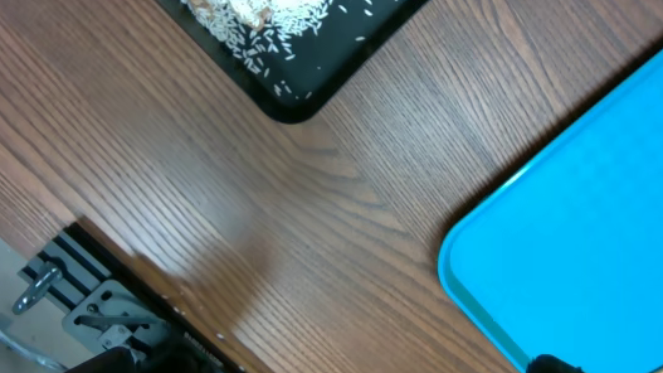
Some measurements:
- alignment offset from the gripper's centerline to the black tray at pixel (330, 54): Left: 0.1 in, then up: 2.1 in.
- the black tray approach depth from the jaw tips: 10.1 in.
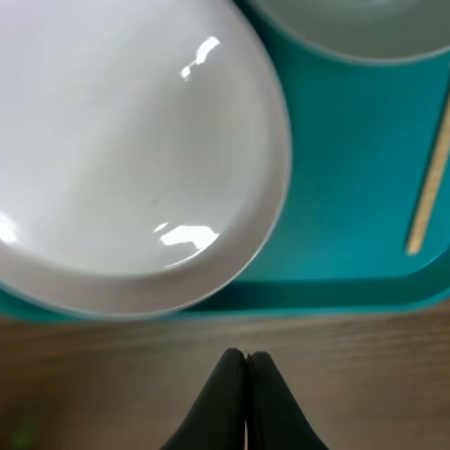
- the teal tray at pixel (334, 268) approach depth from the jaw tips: 5.2 in.
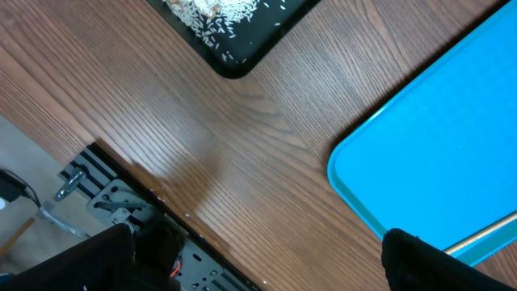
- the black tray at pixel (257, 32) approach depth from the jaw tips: 9.9 in.
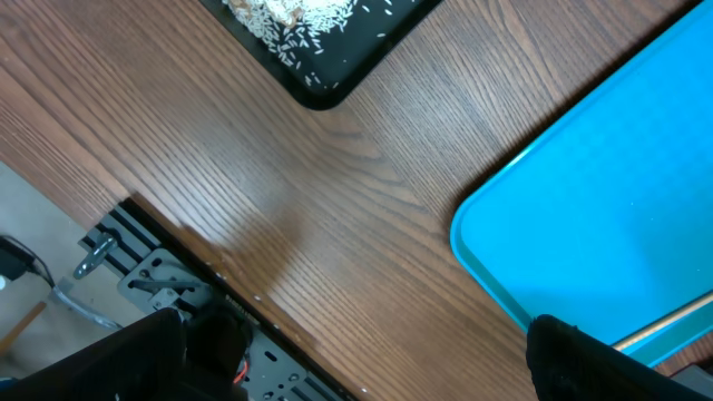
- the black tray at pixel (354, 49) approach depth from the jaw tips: 10.1 in.
